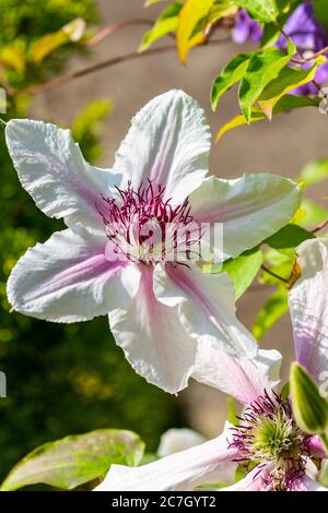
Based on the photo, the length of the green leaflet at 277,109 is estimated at 0.05m.
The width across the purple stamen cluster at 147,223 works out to 0.04m.
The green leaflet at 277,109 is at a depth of 0.67m.
